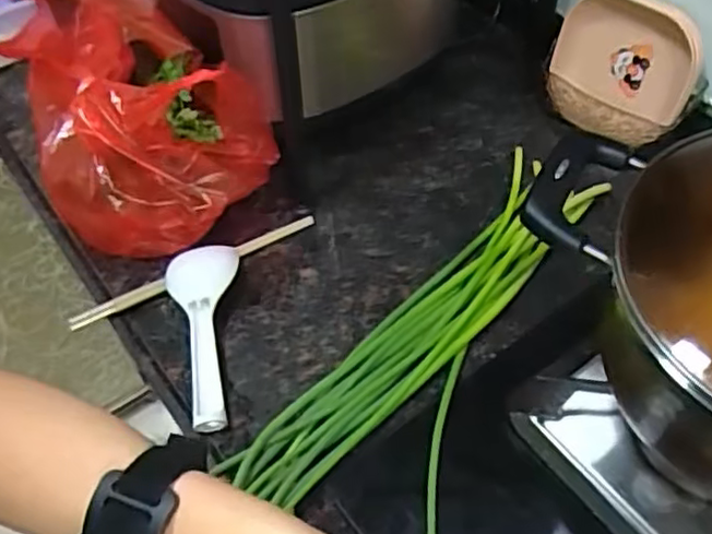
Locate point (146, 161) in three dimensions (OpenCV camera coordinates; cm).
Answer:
(-18.0, -9.1, 61.9)

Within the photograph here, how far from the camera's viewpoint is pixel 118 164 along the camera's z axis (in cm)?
63.2

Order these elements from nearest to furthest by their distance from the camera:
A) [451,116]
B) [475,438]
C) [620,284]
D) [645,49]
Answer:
[620,284] < [475,438] < [645,49] < [451,116]

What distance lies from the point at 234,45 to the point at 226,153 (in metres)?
0.095

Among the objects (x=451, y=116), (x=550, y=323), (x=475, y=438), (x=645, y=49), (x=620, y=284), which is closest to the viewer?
(x=620, y=284)

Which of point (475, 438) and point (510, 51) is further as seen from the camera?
point (510, 51)

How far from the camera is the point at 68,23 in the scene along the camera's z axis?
75.4 centimetres

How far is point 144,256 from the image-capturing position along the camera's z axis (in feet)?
2.135

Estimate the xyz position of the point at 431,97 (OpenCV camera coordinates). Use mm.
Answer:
(82, -181, 761)

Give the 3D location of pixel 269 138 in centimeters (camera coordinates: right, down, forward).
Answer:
(-7.8, -11.6, 64.6)

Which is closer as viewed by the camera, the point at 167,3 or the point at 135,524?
the point at 135,524

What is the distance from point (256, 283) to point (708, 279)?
368 mm

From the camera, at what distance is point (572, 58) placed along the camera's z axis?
728mm

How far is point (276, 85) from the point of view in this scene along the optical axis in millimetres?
667

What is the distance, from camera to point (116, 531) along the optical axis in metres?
0.282

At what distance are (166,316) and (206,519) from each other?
0.362m

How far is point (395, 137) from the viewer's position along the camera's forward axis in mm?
734

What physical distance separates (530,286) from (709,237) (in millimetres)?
163

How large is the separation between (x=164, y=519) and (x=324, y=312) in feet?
1.130

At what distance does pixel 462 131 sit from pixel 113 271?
1.223 ft

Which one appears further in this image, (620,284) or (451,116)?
(451,116)

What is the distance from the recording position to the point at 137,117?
58.9 centimetres

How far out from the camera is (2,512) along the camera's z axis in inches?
12.22
